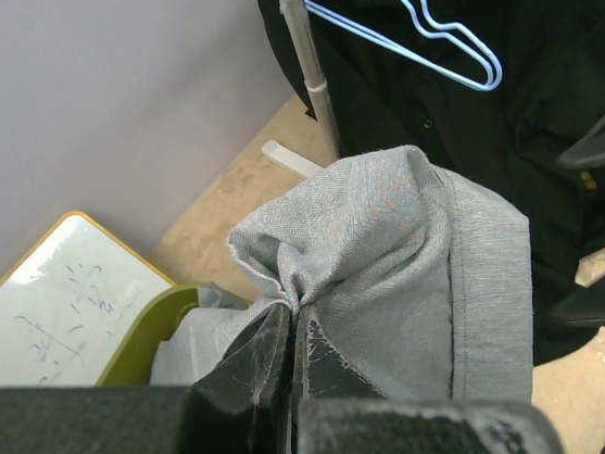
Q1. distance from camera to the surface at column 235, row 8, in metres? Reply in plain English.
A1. The distance between the lens and the surface at column 235, row 8 is 0.664 metres.

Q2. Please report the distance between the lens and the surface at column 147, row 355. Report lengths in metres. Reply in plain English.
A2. The surface at column 147, row 355 sits 0.520 metres from the camera.

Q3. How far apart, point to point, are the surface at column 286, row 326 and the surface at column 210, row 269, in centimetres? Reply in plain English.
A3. The estimated distance from the surface at column 210, row 269 to the surface at column 286, row 326 is 60.6 centimetres.

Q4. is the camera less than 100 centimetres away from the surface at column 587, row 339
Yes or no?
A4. Yes.

